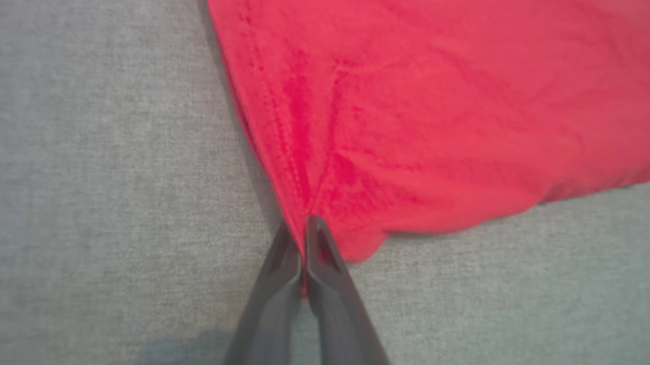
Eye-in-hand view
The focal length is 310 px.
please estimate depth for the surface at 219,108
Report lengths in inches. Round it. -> 4 in.
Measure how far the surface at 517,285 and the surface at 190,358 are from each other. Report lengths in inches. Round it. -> 5 in.
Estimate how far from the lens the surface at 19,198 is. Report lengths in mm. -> 82 mm.
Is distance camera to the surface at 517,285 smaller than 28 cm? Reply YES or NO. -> YES.
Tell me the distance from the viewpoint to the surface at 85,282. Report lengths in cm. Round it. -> 8 cm.
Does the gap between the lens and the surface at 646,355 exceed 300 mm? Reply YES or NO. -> NO.
